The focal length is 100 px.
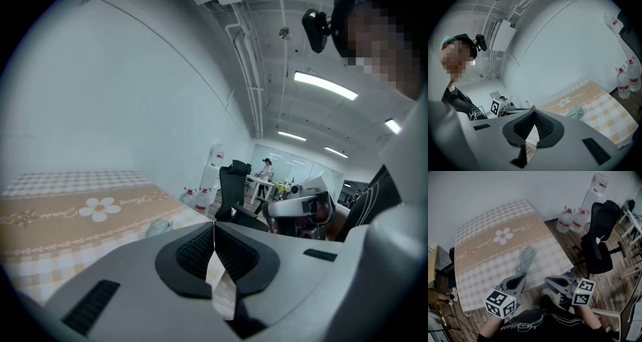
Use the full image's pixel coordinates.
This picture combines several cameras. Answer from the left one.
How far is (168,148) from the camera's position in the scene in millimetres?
1139

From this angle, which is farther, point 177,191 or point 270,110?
point 270,110

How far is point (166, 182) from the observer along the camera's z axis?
4.127 ft

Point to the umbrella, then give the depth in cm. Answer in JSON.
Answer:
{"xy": [158, 226], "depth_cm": 26.6}

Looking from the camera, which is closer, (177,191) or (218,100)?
(177,191)

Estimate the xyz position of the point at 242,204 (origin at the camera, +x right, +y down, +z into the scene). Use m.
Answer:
(0.382, 0.444, 1.280)

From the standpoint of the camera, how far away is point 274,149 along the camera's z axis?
428.0 cm

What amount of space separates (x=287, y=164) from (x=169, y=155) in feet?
15.85

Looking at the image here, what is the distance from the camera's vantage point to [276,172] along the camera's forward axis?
4.23m

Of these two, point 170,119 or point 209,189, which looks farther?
point 209,189

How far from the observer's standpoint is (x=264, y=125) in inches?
170.65

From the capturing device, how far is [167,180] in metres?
1.26

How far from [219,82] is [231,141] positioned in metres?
1.52

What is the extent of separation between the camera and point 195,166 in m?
1.73

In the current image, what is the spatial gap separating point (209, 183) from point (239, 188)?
85.0cm

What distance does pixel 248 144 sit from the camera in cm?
467.0

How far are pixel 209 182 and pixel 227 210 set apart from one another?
3.140ft

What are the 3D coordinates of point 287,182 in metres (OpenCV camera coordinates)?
(3.376, 0.510, 3.979)
